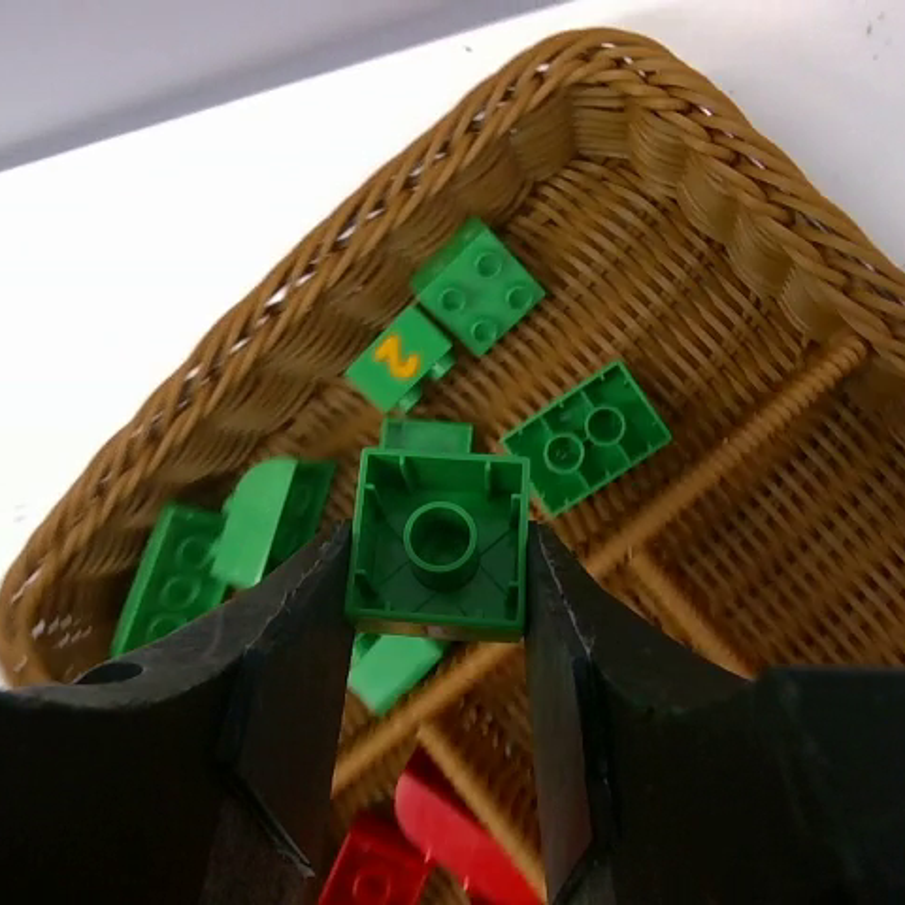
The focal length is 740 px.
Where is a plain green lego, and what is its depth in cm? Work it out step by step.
Pixel: (604, 425)
Opposite edges: (560, 399), (613, 479)
Apparent size = sqrt((613 - 560)^2 + (479 - 399)^2) = 96 px
Real size ≈ 3.2 cm
Depth = focal length * real size / apparent size = 740 * 3.2 / 96 = 24.7 cm
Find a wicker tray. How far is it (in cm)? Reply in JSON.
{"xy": [847, 504], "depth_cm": 25.0}
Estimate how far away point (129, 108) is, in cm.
28.9
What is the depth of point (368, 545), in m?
0.14
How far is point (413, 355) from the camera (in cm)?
24.2
